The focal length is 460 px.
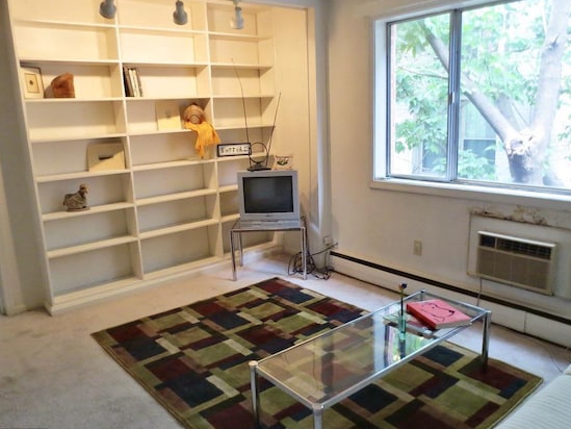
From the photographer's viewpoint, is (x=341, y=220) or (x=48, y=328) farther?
(x=341, y=220)

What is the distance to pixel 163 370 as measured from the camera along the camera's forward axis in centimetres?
262

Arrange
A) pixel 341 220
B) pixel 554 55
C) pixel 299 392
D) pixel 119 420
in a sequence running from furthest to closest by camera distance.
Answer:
pixel 341 220, pixel 554 55, pixel 119 420, pixel 299 392

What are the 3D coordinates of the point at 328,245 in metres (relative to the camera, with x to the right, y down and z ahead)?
(0.38, 0.27, 4.10)

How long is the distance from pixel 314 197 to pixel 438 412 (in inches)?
88.1

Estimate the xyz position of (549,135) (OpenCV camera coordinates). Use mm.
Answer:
(1590, -473, 2736)

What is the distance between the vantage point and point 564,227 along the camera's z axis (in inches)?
102

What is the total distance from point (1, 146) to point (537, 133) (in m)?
3.50

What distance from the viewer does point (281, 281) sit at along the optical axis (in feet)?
12.7

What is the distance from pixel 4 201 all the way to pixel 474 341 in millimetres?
3239

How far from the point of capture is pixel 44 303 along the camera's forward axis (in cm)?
351

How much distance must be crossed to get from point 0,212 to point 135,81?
1.34 meters

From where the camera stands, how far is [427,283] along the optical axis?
3358 mm

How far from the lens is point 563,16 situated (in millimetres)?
2569

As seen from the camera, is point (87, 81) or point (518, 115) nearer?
point (518, 115)

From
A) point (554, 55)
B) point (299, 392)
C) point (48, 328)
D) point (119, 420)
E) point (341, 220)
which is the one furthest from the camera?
point (341, 220)

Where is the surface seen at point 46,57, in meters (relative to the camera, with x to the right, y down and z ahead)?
(-1.66, -1.09, 3.25)

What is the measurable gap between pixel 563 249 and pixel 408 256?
1.12m

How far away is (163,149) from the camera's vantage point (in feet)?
13.2

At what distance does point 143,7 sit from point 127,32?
25 cm

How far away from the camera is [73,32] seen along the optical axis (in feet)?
11.2

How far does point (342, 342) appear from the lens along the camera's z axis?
2.26m

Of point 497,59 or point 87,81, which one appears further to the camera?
point 87,81
